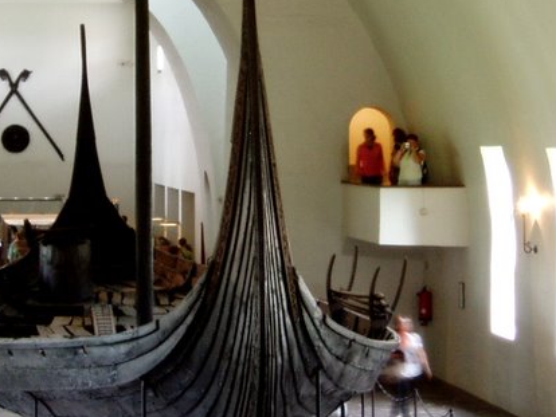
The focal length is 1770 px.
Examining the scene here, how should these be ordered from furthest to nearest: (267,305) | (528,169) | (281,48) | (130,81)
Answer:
(130,81) > (281,48) > (528,169) > (267,305)

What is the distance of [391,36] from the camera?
2149 centimetres

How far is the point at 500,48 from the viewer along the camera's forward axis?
58.6 ft

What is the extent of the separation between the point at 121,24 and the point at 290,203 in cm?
1725

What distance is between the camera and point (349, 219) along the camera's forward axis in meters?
22.0

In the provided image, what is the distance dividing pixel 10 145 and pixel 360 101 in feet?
57.6

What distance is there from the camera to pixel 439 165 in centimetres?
2118

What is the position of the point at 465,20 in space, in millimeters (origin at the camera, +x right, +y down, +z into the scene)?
(1937, -1947, 18460)

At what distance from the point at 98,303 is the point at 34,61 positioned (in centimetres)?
2021

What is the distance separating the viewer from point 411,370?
63.3 feet

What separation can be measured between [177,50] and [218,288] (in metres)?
15.3

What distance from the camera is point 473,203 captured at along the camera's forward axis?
20.4m

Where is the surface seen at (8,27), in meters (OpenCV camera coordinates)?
(-5.88, -3.96, 38.48)

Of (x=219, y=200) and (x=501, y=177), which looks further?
(x=219, y=200)

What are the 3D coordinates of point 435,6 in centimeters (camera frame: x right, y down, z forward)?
(170, -218, 1919)

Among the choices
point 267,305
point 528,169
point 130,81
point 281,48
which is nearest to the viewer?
point 267,305

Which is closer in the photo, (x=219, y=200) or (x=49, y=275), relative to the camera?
(x=49, y=275)

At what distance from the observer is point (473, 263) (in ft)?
67.8

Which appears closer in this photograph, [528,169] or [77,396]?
[77,396]

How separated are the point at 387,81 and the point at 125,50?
54.8 ft

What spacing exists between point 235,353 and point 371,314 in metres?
6.96

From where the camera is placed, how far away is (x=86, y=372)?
40.9 feet

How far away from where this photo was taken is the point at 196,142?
2666 cm
